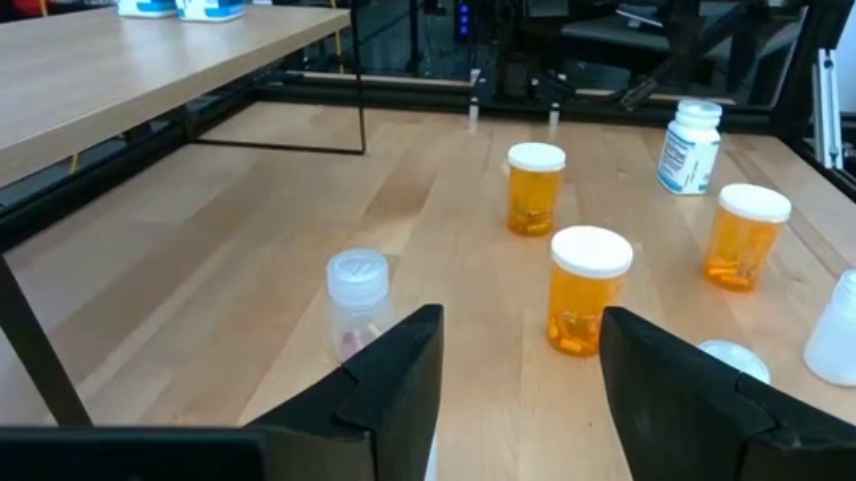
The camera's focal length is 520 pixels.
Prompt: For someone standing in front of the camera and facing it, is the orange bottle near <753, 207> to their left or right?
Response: left

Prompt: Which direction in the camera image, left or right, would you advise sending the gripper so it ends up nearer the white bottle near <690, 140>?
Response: right

